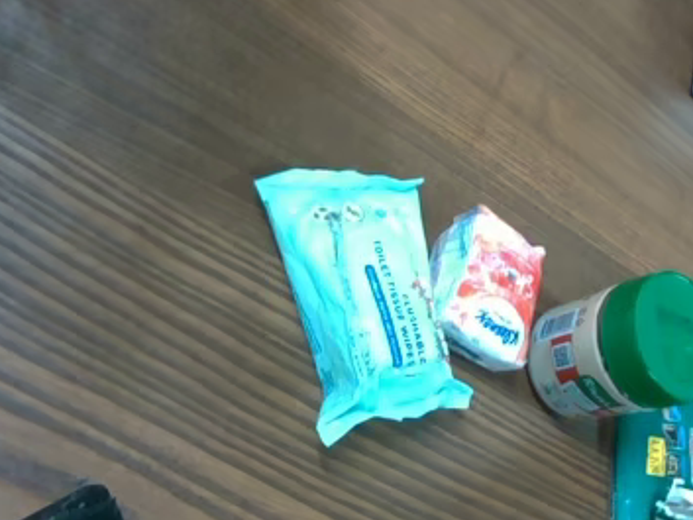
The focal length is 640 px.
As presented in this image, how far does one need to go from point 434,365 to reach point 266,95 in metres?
0.161

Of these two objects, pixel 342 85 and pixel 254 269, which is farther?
pixel 342 85

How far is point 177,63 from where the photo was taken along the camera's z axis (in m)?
0.322

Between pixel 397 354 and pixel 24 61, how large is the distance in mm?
198

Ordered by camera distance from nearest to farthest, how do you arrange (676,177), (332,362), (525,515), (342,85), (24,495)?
(24,495)
(332,362)
(525,515)
(342,85)
(676,177)

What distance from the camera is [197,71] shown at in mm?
324

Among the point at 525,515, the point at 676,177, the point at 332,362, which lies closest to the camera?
the point at 332,362

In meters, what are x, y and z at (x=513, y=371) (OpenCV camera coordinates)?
(0.092, 0.062, 0.342)

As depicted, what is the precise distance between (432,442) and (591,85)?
287 mm

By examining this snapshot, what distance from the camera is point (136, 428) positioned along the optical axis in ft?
0.873

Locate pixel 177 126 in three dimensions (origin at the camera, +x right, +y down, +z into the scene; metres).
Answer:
(-0.075, -0.061, 0.312)

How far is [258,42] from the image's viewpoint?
34.2 centimetres

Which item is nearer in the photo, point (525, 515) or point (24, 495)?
point (24, 495)

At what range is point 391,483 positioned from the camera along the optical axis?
0.297 metres

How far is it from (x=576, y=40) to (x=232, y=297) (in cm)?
31.9

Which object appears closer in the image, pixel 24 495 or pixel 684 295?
pixel 24 495

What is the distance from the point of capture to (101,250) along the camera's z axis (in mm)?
282

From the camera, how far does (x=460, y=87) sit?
1.280ft

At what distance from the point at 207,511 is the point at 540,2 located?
15.31 inches

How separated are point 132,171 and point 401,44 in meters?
0.174

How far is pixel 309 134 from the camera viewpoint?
1.106 ft

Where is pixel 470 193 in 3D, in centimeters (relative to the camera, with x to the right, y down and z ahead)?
(7.2, -3.9, 36.7)

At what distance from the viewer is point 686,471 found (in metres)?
0.353
